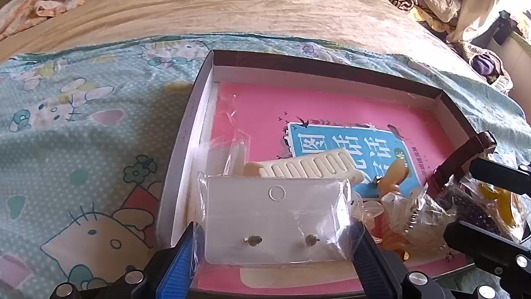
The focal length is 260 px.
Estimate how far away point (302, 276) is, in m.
0.143
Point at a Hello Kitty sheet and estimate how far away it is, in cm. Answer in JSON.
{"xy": [66, 169], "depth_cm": 16.2}
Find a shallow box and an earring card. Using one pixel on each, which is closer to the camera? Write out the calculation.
Shallow box: pixel (208, 81), depth ≈ 23.2 cm
Earring card: pixel (275, 223), depth ≈ 10.9 cm
Compare the depths: 10.9 < 23.2
Answer: earring card
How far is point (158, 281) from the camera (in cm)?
7.1
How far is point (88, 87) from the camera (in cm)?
23.0
